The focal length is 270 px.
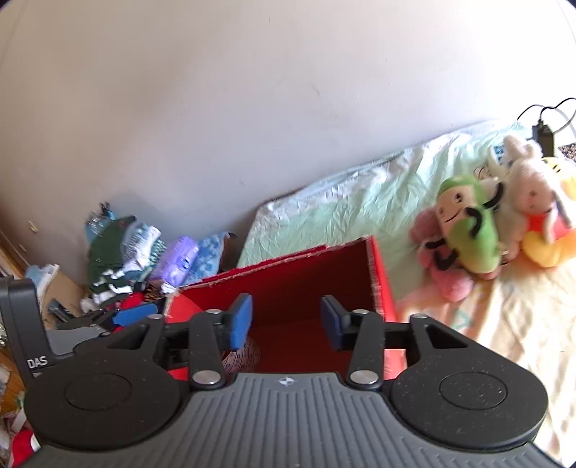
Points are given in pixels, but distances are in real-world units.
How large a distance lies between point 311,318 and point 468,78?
0.58m

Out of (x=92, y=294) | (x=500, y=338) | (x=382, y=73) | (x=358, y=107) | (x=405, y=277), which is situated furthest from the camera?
(x=92, y=294)

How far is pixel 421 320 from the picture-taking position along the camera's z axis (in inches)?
3.26

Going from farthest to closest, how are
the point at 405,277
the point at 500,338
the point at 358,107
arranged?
the point at 358,107, the point at 405,277, the point at 500,338

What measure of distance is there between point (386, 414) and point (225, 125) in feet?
2.18

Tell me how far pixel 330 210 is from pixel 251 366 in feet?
1.14

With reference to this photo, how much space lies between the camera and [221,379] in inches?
2.20

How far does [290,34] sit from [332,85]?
5.65 inches

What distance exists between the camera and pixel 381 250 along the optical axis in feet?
1.35

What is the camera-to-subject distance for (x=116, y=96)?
0.57 metres

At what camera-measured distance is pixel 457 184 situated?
0.27 metres

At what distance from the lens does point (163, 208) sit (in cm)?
82.9

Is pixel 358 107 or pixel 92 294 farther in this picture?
pixel 92 294

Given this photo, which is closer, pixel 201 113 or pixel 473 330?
pixel 473 330

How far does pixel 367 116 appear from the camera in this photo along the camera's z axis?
536 mm

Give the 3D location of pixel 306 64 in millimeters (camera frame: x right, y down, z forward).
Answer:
(39, -356, 481)

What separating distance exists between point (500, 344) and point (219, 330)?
29.9 cm

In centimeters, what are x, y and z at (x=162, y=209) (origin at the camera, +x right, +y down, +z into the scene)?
(-42.2, -8.4, 83.3)

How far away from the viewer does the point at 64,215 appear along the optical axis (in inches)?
38.25

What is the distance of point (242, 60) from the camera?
0.49m

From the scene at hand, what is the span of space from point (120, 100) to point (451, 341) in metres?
0.84

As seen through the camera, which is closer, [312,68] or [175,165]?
[312,68]

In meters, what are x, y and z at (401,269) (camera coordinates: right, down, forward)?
(0.164, 0.050, 0.364)
